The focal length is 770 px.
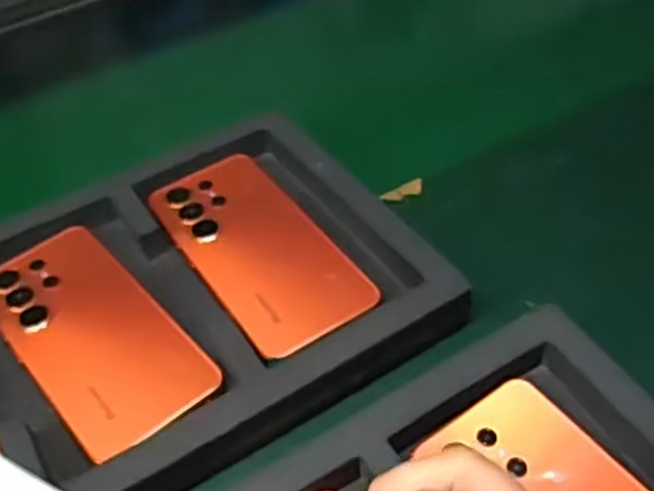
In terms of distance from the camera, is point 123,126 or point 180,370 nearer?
point 180,370

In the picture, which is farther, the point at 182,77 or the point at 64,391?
the point at 182,77

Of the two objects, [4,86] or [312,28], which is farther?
[312,28]

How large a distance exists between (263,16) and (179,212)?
1684 mm

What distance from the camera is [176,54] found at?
6.719ft

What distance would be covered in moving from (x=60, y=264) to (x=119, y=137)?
1.669 metres

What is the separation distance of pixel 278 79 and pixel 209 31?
0.794ft

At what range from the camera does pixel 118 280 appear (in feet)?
1.528

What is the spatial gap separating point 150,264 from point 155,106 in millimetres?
1696

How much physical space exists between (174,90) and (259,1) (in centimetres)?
33.1

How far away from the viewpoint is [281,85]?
7.261 ft

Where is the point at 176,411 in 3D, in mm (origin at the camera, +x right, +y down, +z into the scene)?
(-77, 85, 397)

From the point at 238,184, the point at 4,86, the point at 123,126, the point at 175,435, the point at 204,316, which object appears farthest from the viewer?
the point at 123,126

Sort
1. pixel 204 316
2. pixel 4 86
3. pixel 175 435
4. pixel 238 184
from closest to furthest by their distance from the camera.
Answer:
pixel 175 435, pixel 204 316, pixel 238 184, pixel 4 86

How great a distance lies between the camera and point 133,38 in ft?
6.431

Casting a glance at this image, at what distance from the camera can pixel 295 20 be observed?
212.0 centimetres

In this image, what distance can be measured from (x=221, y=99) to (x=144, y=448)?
1.881 meters

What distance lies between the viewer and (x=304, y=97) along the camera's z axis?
7.445 feet

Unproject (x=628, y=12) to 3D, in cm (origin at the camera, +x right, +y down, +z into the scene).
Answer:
(73.1, -56.5, 187.0)

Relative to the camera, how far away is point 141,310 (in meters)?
0.449

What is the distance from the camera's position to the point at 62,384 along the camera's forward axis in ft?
1.361

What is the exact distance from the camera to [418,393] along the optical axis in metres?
0.399

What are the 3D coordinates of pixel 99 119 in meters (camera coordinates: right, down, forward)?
(-0.593, -0.329, 2.023)
